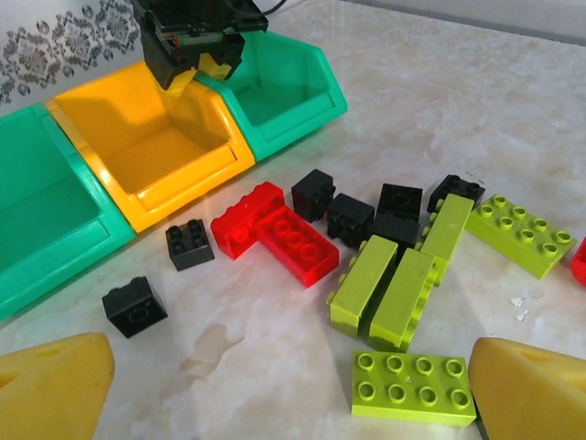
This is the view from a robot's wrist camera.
1. If the orange bin located at (157, 148) were dragged vertically to the bottom of the photo, would the bottom-left quarter contain it?
Yes.
2. For someone facing the lens head-on, which arm, left or right, could reach the orange bin located at (157, 148) without crossing their body?
Right.
